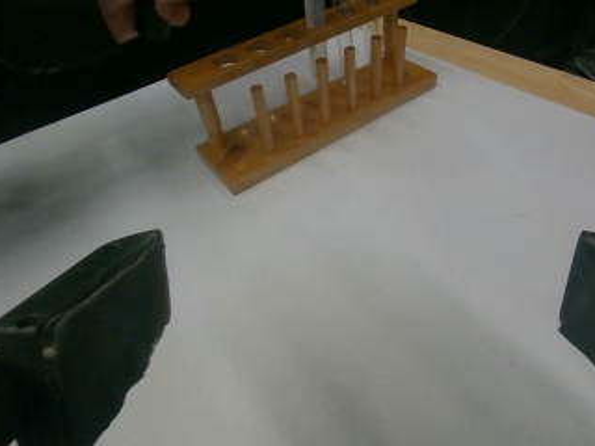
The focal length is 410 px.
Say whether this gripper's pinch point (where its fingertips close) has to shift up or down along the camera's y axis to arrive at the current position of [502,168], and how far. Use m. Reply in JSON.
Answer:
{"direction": "up", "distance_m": 0.050}

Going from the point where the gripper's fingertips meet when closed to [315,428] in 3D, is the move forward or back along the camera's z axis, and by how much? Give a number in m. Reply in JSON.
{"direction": "forward", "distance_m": 0.094}

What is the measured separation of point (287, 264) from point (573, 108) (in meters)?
0.333

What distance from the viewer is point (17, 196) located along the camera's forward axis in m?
0.377

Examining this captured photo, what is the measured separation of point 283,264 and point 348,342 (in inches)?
2.89

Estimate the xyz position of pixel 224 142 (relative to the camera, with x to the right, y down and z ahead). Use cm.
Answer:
(-6.3, -7.0, 35.5)

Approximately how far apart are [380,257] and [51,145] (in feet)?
1.184

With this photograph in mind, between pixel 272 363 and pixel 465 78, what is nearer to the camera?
pixel 272 363

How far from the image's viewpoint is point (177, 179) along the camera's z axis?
1.193 feet

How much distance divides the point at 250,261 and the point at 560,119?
0.977 ft

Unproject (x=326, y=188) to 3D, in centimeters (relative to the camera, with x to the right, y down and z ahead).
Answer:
(2.4, -2.8, 32.8)

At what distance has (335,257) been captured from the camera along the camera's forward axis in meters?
0.279

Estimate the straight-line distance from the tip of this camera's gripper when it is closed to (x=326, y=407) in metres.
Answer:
0.136

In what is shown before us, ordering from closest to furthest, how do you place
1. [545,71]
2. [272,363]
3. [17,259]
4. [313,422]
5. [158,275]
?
[158,275] < [313,422] < [272,363] < [17,259] < [545,71]

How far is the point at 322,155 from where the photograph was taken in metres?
0.358

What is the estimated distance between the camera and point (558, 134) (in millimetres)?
332

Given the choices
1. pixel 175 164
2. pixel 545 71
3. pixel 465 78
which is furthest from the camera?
pixel 545 71

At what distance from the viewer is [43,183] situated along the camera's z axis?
385mm

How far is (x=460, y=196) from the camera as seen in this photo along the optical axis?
0.301 meters

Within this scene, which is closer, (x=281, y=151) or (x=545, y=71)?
(x=281, y=151)

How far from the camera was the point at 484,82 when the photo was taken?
1.321ft

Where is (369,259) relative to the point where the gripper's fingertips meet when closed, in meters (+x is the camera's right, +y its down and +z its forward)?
(0.033, 0.018, 0.162)

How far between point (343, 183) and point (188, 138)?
0.171 m

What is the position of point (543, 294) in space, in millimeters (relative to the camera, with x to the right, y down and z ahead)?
(150, 44, 235)

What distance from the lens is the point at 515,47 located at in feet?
4.535

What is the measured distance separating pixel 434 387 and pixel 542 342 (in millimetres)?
67

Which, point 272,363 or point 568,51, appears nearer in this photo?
point 272,363
